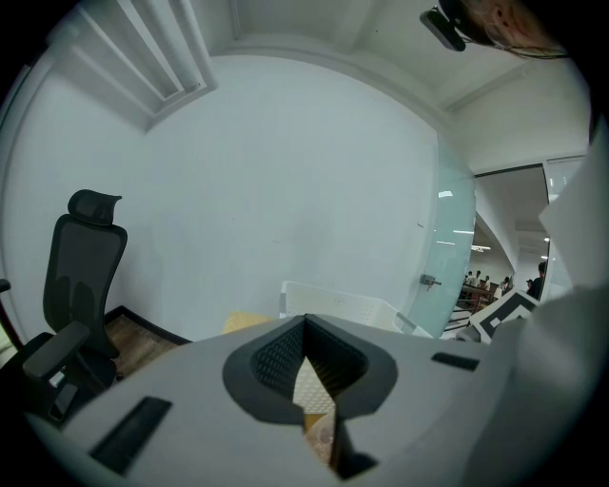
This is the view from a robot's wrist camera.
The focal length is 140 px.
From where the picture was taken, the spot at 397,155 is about 88.4 cm away.
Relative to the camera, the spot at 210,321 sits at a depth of 82.7 cm.
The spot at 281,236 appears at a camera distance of 83.2 cm.
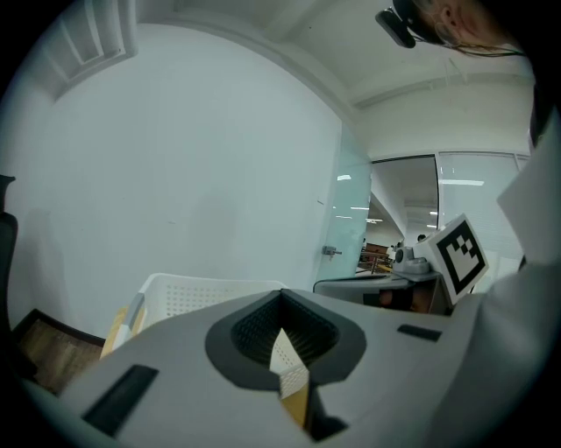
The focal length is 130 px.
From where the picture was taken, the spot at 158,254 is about 54.9 cm away.
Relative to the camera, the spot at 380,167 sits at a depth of 213.6 cm.
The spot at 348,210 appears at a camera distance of 134.7 cm.
